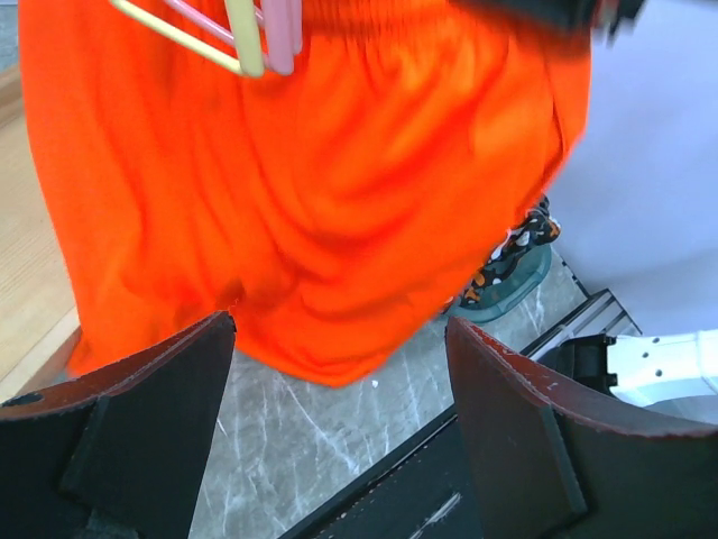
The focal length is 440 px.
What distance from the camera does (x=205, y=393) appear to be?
123mm

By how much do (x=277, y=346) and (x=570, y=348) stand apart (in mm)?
334

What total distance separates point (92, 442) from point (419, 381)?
497 mm

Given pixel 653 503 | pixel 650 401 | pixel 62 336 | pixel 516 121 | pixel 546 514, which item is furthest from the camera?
pixel 650 401

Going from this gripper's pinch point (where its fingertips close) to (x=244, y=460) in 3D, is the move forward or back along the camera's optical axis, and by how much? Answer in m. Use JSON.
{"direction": "forward", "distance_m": 0.280}

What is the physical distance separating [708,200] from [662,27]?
240mm

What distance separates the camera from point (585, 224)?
743mm

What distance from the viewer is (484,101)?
0.26 metres

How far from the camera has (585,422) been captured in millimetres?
62

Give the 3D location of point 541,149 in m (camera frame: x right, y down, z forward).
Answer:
(0.107, -0.071, 0.255)

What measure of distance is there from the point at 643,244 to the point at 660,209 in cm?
6.2

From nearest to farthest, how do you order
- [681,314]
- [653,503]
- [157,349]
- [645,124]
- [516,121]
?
1. [653,503]
2. [157,349]
3. [516,121]
4. [645,124]
5. [681,314]

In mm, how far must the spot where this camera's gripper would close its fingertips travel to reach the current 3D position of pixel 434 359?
437

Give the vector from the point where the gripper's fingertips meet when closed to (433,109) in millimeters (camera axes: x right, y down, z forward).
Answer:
(50, -112, 106)

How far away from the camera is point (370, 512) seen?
45.2 cm

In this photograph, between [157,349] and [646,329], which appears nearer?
[157,349]

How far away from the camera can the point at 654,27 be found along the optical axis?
1.892 ft

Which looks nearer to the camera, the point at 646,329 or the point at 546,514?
the point at 546,514

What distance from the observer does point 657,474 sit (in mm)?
49

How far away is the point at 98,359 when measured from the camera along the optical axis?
0.37 m

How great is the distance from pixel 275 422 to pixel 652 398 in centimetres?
38.2

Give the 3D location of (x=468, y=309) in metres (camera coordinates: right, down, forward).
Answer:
(0.130, 0.043, 0.515)

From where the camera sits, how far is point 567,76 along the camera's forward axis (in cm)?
24.6

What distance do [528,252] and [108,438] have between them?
2.005 ft

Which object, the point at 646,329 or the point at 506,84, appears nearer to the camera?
the point at 506,84

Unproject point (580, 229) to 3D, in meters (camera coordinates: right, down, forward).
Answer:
(0.385, -0.074, 0.753)

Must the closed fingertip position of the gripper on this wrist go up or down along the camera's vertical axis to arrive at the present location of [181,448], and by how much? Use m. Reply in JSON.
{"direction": "down", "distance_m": 0.025}
